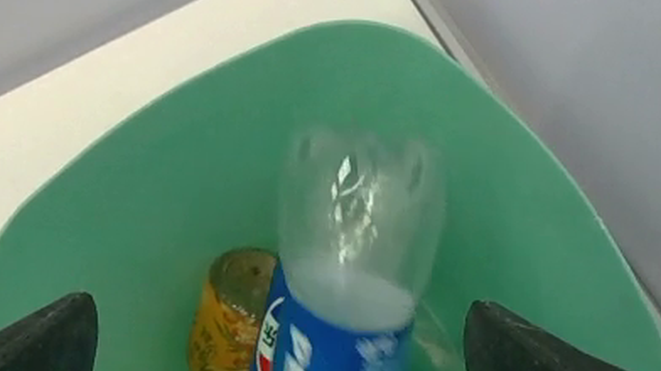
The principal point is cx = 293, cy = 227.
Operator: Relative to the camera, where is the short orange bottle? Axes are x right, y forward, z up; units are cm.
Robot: (-3.7, 37.5, -5.9)
